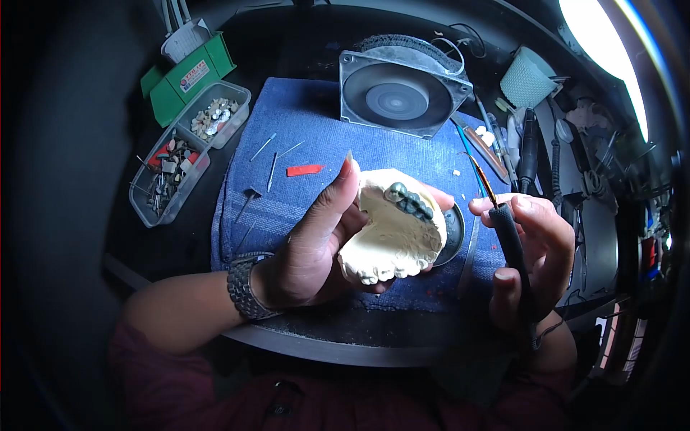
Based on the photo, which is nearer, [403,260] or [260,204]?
[403,260]

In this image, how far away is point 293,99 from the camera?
275mm

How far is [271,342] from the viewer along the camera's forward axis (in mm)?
197

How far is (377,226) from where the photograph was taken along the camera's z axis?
0.145 meters

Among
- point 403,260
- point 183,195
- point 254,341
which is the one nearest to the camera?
point 403,260

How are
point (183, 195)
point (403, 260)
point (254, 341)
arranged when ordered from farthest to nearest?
point (183, 195), point (254, 341), point (403, 260)

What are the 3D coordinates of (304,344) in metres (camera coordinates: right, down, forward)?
(-0.047, 0.144, 0.199)

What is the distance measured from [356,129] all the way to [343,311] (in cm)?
21.2

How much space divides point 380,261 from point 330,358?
0.144 metres

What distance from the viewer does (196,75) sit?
9.65 inches

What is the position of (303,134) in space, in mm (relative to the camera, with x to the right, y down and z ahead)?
(-56, -91, 260)

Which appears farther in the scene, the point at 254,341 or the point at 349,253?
the point at 254,341

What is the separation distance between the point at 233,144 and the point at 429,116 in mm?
253

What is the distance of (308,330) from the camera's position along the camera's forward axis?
0.672 ft

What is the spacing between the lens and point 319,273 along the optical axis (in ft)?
0.435

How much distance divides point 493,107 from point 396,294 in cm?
36.3

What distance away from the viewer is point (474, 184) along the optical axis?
9.96 inches

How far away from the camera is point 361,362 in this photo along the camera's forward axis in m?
0.195

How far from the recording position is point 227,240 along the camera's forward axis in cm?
21.6

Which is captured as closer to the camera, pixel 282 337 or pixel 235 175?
pixel 282 337

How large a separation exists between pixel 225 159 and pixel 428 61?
0.866ft

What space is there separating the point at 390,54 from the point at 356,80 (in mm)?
49

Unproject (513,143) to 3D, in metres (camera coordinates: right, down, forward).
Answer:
(0.264, -0.103, 0.272)
